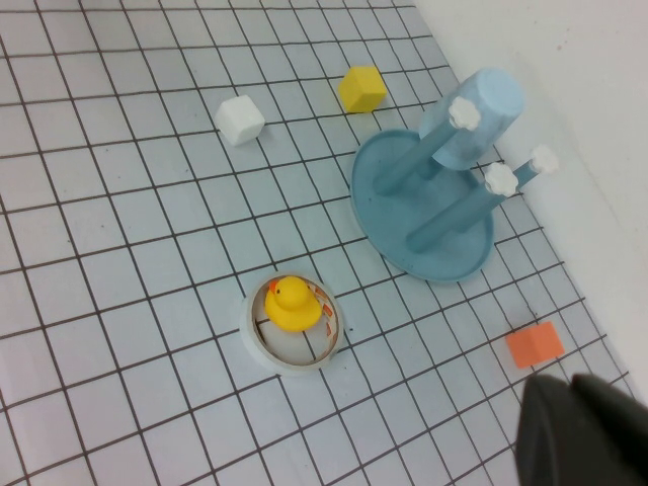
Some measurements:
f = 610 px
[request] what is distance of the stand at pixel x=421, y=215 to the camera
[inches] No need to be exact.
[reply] 26 inches
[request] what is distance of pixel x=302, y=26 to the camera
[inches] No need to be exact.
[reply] 28 inches
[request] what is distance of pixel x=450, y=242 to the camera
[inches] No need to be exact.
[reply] 26 inches
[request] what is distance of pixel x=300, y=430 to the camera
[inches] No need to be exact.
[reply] 20 inches
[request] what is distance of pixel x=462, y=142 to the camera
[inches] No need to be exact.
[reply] 24 inches
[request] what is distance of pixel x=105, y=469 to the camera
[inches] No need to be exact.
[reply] 17 inches
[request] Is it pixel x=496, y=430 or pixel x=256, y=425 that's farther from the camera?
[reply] pixel x=496, y=430
